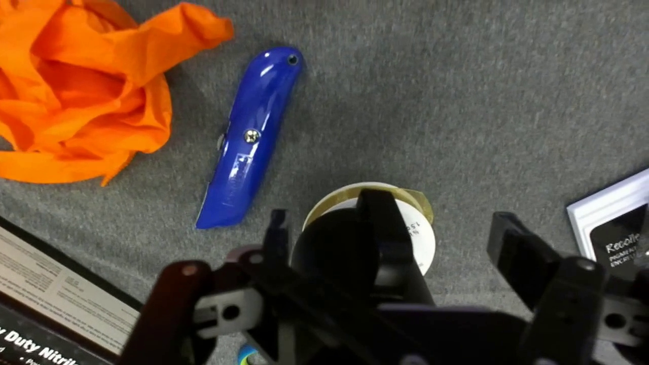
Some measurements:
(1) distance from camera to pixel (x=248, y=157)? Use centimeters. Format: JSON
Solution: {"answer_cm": 24.5}
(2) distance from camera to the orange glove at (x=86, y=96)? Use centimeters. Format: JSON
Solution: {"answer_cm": 19.1}
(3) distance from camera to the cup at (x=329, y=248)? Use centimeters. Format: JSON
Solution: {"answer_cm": 20.7}
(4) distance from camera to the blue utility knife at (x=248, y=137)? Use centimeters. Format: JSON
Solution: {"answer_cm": 23.8}
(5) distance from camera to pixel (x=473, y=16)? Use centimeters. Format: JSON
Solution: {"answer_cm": 22.6}
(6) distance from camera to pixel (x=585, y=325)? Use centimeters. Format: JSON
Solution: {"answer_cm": 8.2}
